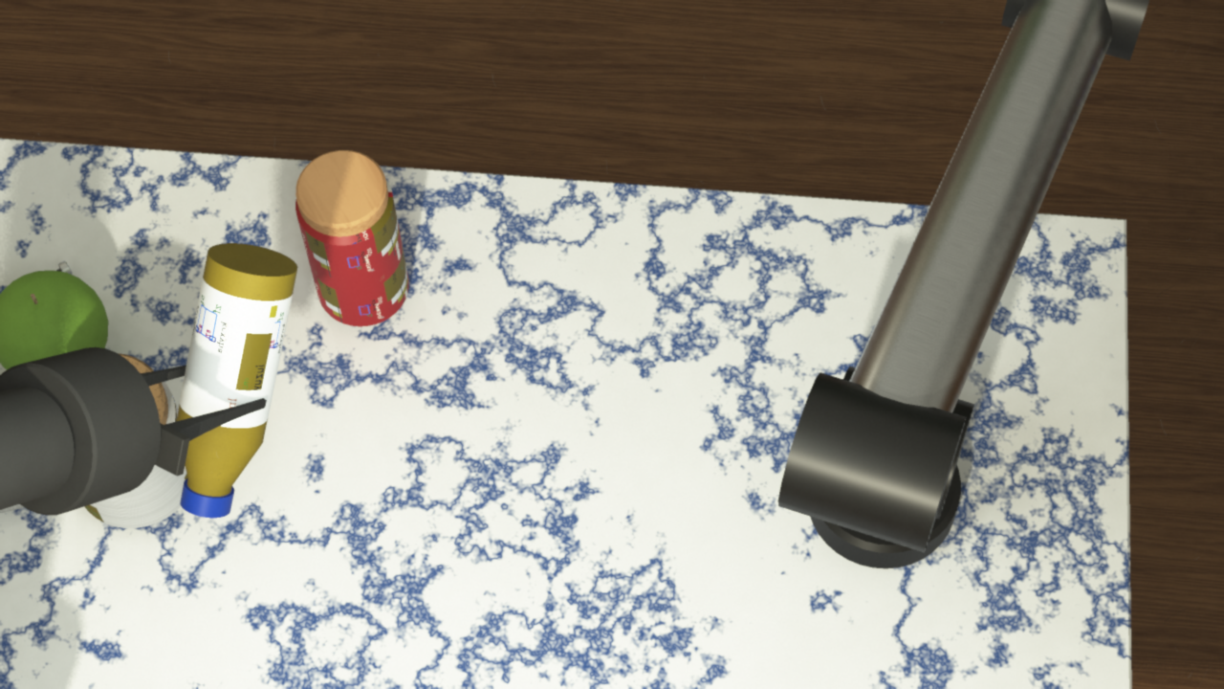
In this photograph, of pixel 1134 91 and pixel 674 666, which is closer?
pixel 674 666

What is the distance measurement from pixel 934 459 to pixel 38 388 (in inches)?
18.43

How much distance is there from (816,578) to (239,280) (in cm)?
45.6

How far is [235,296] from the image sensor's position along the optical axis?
1289mm

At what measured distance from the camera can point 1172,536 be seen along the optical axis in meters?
2.211

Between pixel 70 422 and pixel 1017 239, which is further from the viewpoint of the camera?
pixel 1017 239

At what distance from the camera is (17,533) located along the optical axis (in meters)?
1.542

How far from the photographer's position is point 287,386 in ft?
5.218

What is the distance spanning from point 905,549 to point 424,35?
1170 mm

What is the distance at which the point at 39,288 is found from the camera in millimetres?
1546

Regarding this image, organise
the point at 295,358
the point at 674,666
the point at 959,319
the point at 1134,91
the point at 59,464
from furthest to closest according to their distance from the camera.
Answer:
the point at 1134,91 → the point at 295,358 → the point at 674,666 → the point at 959,319 → the point at 59,464

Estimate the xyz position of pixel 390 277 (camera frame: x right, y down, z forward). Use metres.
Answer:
(-0.150, -0.046, 1.566)

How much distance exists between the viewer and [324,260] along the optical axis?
1529mm

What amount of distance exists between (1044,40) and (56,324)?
26.40 inches

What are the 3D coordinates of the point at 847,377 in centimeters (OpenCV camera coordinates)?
(14.8, 2.1, 144.6)

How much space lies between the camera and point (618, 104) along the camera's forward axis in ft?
8.029

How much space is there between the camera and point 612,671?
1.492 meters
